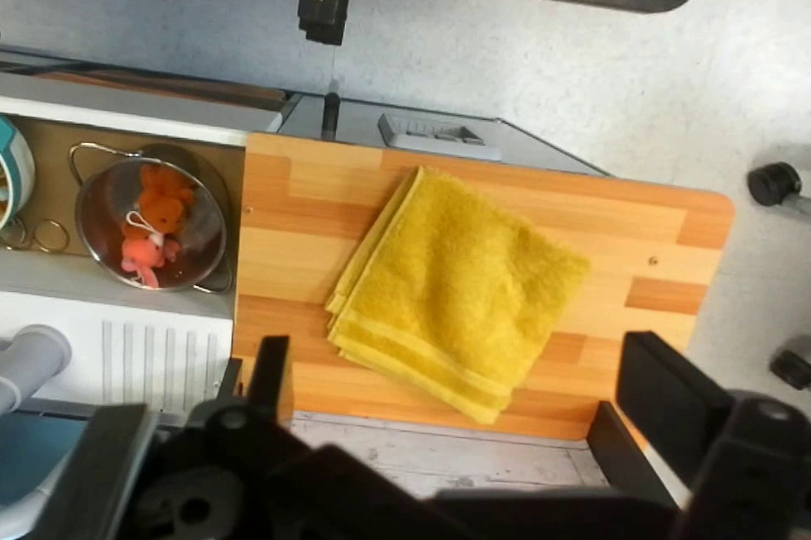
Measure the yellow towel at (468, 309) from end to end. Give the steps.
Physical size ≈ 17.3 cm
Edge pixels: (361, 244), (539, 352)
Size in the image = √((539 − 361)² + (352 − 244)²) = 208 px
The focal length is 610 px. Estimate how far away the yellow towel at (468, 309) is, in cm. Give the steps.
Depth = focal length × physical size / size in the image = 610 × 17.3 / 208 = 50.7 cm
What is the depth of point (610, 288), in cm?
50.9
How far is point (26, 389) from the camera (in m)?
0.489
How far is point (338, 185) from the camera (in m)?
0.479
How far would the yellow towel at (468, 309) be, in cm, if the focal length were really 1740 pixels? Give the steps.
Depth = focal length × physical size / size in the image = 1740 × 17.3 / 208 = 144.7 cm
